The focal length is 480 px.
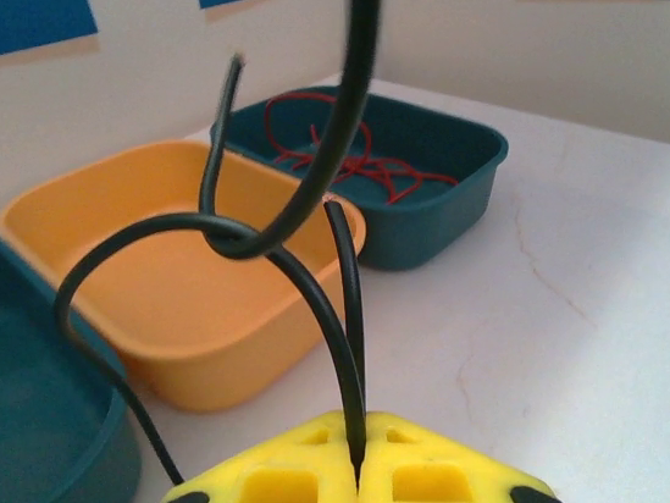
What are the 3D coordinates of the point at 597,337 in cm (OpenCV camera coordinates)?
(16.6, 5.4, 29.5)

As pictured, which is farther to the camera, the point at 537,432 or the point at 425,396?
the point at 425,396

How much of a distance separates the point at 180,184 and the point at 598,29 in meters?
0.505

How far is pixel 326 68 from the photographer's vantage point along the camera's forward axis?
2.453ft

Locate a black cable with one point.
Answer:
(322,297)

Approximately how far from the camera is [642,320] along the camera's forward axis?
0.303 m

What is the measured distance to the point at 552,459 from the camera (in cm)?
23.4

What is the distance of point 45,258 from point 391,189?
0.935 ft

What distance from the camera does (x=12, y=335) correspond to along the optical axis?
0.325 m

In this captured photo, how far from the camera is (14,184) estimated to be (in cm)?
47.4

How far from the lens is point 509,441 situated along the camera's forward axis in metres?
0.244

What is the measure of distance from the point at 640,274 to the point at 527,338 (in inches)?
4.53

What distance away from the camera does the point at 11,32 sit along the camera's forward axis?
0.432 meters

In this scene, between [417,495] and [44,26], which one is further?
[44,26]

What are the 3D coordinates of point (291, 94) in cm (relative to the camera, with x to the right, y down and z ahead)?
(-4.4, -15.9, 49.2)

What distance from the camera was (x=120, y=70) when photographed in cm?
51.4

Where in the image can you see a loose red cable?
(352, 164)

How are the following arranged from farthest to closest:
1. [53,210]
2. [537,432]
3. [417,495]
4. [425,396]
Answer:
[53,210] → [425,396] → [537,432] → [417,495]

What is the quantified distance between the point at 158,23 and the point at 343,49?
31.9cm

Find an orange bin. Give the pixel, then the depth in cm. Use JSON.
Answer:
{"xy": [225, 365], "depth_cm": 23.6}
